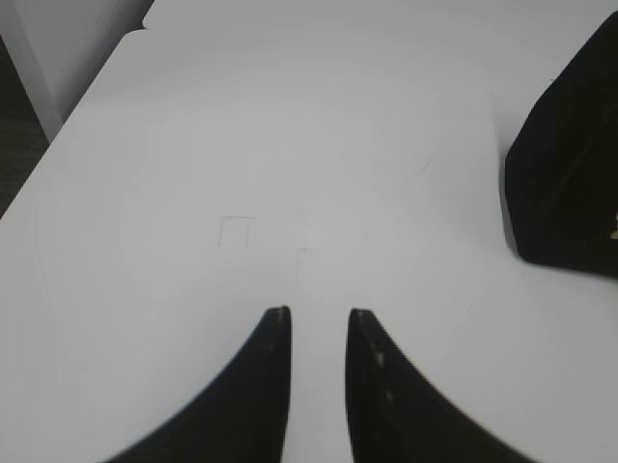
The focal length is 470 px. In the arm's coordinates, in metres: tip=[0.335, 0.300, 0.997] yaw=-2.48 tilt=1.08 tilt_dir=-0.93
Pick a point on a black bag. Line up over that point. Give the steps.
Black bag: pixel (570, 164)
Where the gripper would land: below the picture
Error right in the picture ≈ 0.171 m
Error up in the picture ≈ 0.180 m
Picture right, in the arm's axes = (cos(yaw), sin(yaw)) = (cos(-2.48), sin(-2.48)) = (-0.789, -0.614)
Picture up, in the arm's axes = (-sin(yaw), cos(yaw)) = (0.614, -0.789)
Move = error right × picture right + error up × picture up = 0.171 × (-0.789, -0.614) + 0.180 × (0.614, -0.789) = (-0.024, -0.247) m
New position = tip + move = (0.335, 0.300) + (-0.024, -0.247) = (0.311, 0.053) m
Length of the move = √((-0.024)² + (-0.247)²) = 0.248 m
Lined up to begin with (within 0.02 m)? 0.248 ≥ 0.02, so no
